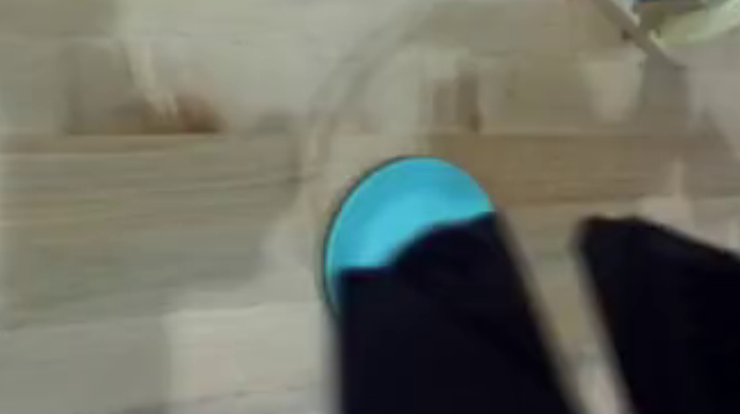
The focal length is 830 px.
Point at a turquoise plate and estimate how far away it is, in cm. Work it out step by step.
Location: (395, 212)
Edges: (322, 258), (464, 171)
Apparent span = √((464 − 322)² + (258 − 171)²) = 167 px
Physical span ≈ 9.9 cm
Depth = focal length × physical span / apparent span = 830 × 9.9 / 167 = 49.2 cm
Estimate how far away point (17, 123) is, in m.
0.38
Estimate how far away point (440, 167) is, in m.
0.48
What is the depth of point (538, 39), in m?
0.51
